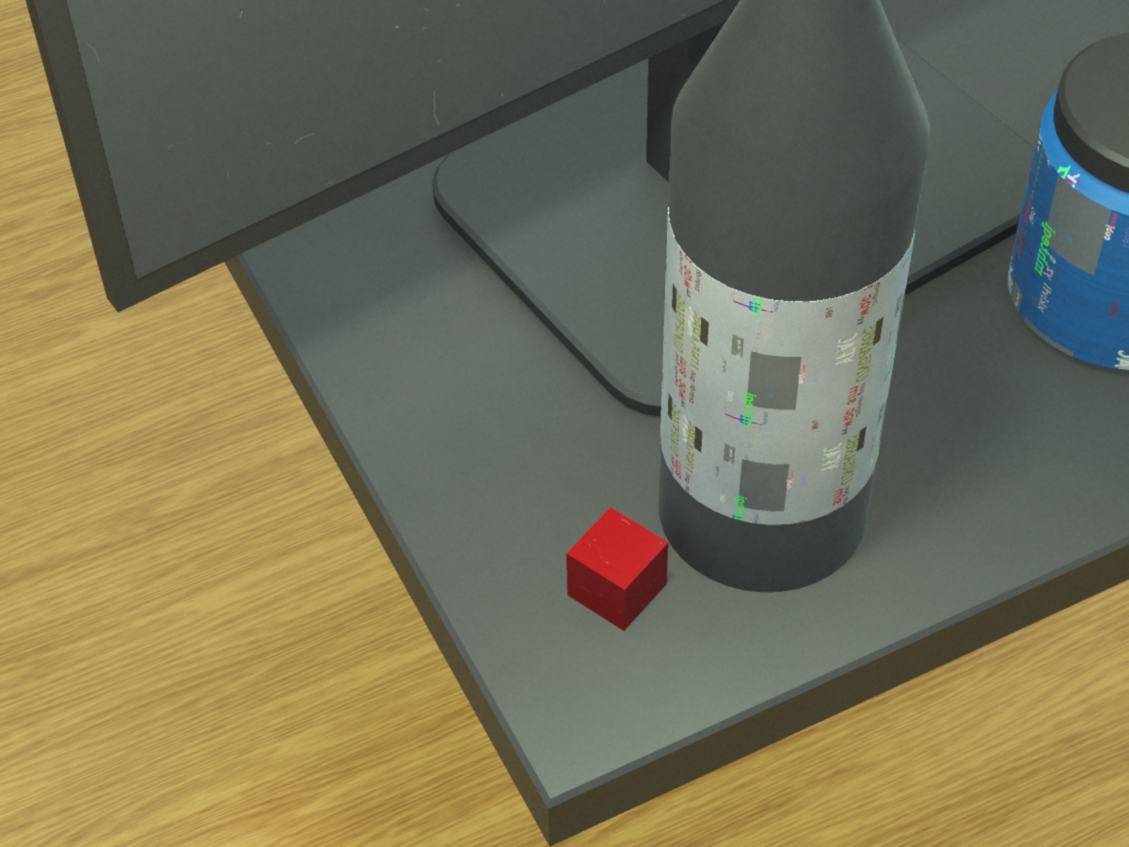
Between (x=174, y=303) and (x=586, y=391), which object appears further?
(x=174, y=303)

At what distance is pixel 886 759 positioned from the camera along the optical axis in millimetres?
1514

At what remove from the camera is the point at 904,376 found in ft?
2.571

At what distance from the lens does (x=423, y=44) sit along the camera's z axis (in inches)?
26.58

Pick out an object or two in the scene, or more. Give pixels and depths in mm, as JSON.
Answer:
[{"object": "cube", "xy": [616, 568], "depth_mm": 697}]

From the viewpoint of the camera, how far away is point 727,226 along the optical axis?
591mm

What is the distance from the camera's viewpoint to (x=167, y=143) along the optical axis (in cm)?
63.6

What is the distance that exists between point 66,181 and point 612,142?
118.0 centimetres

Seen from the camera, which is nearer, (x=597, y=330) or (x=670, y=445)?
(x=670, y=445)

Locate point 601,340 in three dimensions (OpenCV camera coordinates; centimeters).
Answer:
(1.4, -3.2, 78.5)

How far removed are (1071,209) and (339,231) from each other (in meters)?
0.294

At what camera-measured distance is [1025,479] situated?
0.751 m

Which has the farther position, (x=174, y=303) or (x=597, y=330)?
(x=174, y=303)

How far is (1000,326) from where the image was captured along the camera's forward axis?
0.800 m

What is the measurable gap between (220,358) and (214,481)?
0.137m

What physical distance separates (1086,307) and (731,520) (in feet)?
0.560

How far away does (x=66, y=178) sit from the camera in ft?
6.319

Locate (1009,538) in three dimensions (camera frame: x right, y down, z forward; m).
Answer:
(0.160, 0.041, 0.734)
